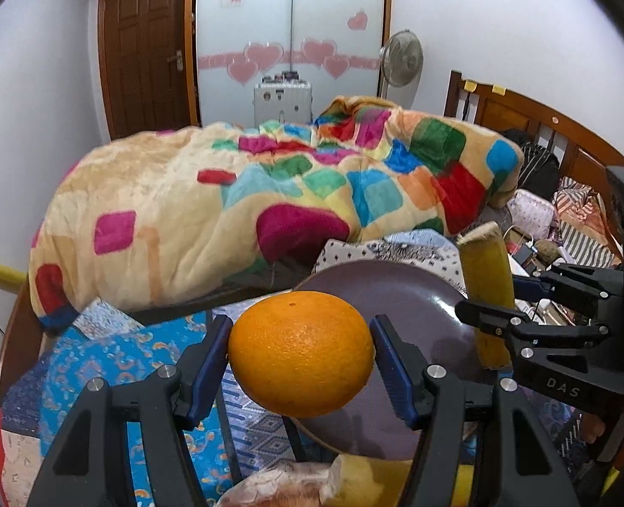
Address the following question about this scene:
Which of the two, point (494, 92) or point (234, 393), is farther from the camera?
point (494, 92)

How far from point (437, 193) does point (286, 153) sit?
42.0cm

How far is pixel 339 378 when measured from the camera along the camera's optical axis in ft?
0.277

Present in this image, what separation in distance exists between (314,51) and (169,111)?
4.540 ft

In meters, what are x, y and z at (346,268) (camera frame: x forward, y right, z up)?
(0.259, 0.034, -0.015)

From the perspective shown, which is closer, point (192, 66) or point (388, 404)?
point (388, 404)

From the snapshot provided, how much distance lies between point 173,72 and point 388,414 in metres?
2.614

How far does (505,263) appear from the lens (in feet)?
0.441

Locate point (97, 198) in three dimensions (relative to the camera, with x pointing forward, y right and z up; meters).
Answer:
(0.392, -0.434, 0.112)

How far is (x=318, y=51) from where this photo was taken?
152.4 cm

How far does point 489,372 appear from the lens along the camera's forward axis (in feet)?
0.536

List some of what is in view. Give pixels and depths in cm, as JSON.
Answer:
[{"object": "bundled colourful blanket", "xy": [259, 199], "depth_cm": 39.1}, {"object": "purple plate", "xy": [413, 287], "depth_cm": 24.5}, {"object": "patterned cloth", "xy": [101, 361], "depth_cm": 17.2}]

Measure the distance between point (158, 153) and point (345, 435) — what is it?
2.450ft

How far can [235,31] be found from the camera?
1261 millimetres

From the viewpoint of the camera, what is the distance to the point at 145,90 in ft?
5.462

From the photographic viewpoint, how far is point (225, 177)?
51.1cm

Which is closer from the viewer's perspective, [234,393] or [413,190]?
[234,393]

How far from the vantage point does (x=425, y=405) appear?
6.2cm
